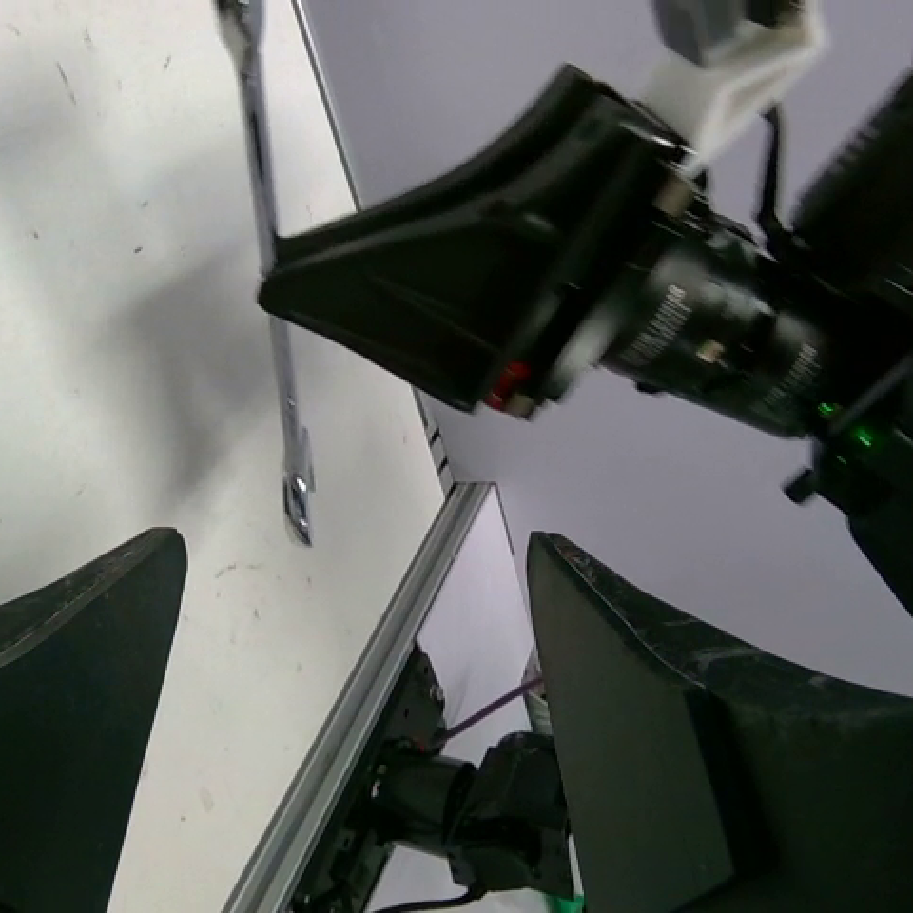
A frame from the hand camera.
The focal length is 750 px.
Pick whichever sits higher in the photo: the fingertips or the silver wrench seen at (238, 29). the silver wrench seen at (238, 29)
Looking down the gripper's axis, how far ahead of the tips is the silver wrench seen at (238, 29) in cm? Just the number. 12.7
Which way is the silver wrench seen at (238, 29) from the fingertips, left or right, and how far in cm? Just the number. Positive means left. 3.2
